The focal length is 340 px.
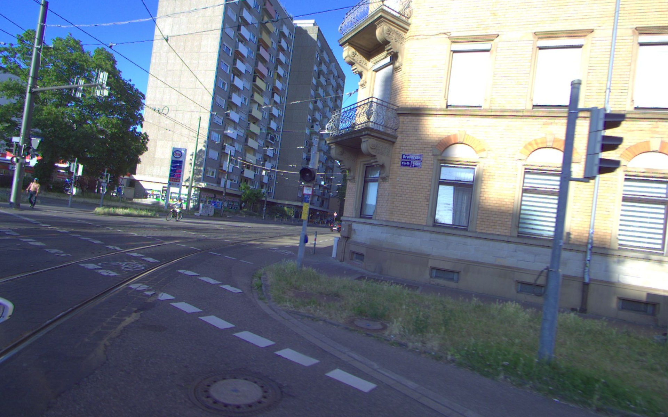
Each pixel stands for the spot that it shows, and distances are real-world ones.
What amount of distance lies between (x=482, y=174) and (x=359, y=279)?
4.65 meters

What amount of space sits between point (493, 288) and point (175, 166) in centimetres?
3913

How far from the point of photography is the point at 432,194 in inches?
413

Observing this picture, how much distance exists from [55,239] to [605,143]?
41.7 feet

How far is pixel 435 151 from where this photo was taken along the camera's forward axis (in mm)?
10489

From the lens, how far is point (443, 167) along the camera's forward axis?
10.6 metres

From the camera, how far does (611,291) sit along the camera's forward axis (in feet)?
28.9

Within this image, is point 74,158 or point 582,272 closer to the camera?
point 582,272

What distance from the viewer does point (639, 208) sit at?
9012 millimetres

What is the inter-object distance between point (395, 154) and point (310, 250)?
8291 mm

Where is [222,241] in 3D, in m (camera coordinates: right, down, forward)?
(-5.21, 1.04, 15.87)

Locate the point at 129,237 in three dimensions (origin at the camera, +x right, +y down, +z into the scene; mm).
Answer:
(-7634, 693, 12741)

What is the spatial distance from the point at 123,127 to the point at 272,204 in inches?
1702

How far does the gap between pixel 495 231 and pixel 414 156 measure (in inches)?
125

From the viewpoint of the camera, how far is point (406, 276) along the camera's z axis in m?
10.5

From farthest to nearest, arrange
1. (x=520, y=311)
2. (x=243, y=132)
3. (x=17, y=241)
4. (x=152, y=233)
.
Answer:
(x=243, y=132), (x=152, y=233), (x=17, y=241), (x=520, y=311)

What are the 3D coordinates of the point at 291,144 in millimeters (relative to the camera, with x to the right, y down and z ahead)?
(-9772, -15783, 76118)

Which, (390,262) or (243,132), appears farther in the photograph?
(243,132)

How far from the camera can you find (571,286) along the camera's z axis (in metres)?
9.10

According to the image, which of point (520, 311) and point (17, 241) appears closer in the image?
point (520, 311)

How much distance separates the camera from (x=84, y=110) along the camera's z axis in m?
33.6

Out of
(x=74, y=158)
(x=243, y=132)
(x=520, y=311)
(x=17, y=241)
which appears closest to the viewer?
(x=520, y=311)

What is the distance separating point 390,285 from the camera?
8.11 metres
